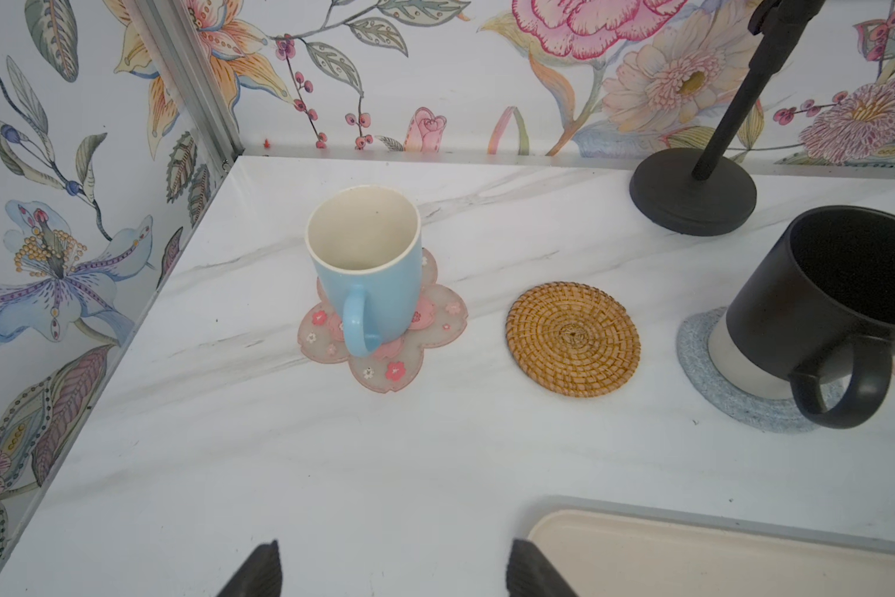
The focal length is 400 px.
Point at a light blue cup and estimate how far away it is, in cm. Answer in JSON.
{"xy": [364, 228], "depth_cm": 31.9}
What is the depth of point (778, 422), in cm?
28.6
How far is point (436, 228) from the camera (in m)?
0.422
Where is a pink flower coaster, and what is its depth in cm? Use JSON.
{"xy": [387, 369], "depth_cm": 33.9}
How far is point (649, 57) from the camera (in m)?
0.396
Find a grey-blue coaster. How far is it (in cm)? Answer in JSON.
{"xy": [774, 416], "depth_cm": 28.8}
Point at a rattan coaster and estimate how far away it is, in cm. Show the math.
Location: (571, 330)
Opposite edges: (507, 339), (638, 339)
Size in pixels = 638 - 507 = 131 px
Real size: about 10.7 cm
Distance = focal length * real size / size in pixels = 400 * 10.7 / 131 = 32.7 cm
